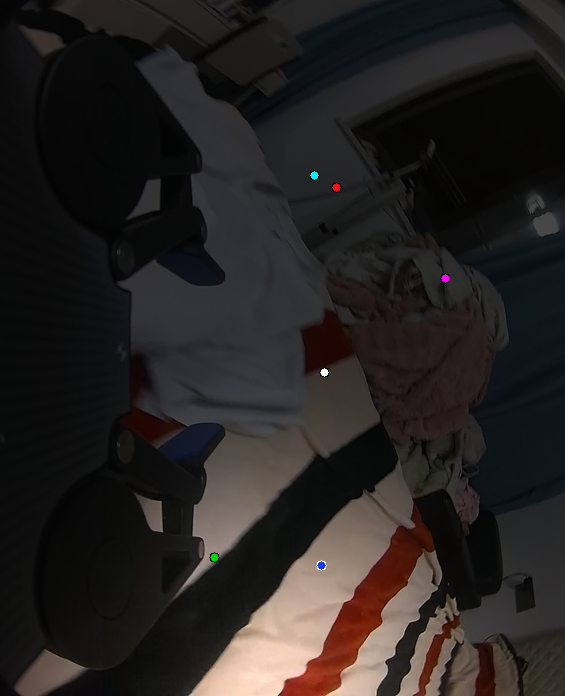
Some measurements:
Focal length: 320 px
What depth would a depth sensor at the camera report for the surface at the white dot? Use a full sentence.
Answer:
The depth of the surface at the white dot is 464 millimetres.
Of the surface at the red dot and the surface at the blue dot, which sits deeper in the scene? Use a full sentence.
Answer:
Seen from the camera, of the surface at the red dot and the surface at the blue dot the further one is the surface at the red dot.
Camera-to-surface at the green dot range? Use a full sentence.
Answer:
The camera depth at the surface at the green dot is 219 millimetres.
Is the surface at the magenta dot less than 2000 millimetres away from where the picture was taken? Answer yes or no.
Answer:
yes
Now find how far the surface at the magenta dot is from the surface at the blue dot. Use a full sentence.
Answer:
The distance from the surface at the blue dot to the surface at the magenta dot is 986 millimetres.
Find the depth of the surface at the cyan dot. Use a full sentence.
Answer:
From the viewpoint of this photo, the surface at the cyan dot is 1529 millimetres away.
